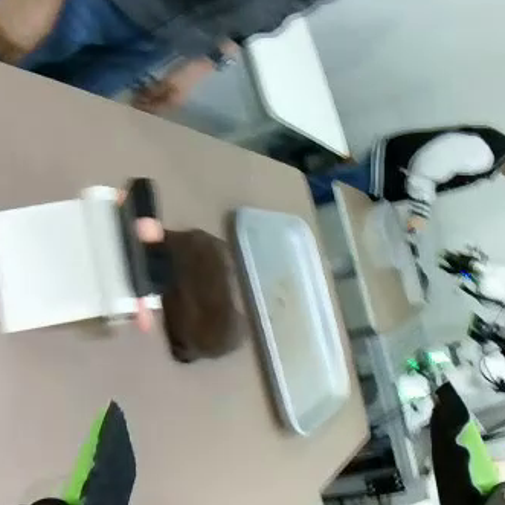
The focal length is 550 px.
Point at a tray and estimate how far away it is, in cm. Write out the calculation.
Pixel: (292, 308)
Opposite edges: (267, 211), (322, 423)
Span in pixels = sqrt((322 - 267)**2 + (423 - 211)**2) = 219 px
Real span ~ 36.6 cm
Depth = focal length * real span / span in pixels = 550 * 36.6 / 219 = 91.9 cm
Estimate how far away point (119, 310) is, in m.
0.43
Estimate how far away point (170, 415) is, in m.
0.58
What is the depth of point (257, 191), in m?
0.97
